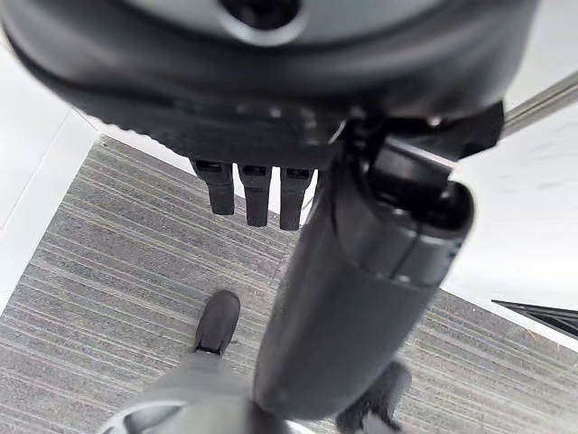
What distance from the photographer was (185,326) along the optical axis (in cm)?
57.6

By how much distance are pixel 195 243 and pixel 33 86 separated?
1.146 feet

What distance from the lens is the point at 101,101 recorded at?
5.1 cm

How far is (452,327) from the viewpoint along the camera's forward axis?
660 millimetres

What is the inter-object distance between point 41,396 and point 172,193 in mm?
473

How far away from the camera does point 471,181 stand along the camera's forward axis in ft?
0.595

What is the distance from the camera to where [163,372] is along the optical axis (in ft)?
1.858

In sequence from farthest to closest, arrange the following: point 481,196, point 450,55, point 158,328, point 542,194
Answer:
point 158,328
point 481,196
point 542,194
point 450,55

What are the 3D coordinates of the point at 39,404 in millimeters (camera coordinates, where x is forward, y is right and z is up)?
(527, -519, -351)

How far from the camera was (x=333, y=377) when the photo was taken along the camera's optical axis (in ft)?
0.241

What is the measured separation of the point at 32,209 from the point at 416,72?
2.217 ft

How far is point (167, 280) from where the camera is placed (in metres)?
0.574

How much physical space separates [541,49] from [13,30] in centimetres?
12.7

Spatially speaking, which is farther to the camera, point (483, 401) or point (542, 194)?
point (483, 401)

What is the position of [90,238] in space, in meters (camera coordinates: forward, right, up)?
(0.557, -0.430, -0.024)

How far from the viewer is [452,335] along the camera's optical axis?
0.658 metres

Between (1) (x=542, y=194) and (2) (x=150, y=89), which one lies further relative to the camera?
(1) (x=542, y=194)

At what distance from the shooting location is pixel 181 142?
66 millimetres

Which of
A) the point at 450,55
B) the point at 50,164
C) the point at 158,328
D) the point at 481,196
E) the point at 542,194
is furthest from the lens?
the point at 158,328

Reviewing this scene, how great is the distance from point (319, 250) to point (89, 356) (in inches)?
27.40

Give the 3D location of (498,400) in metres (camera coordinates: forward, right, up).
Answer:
(0.657, 0.473, -0.418)

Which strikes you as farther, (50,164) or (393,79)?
(50,164)

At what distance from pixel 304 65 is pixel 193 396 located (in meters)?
0.199
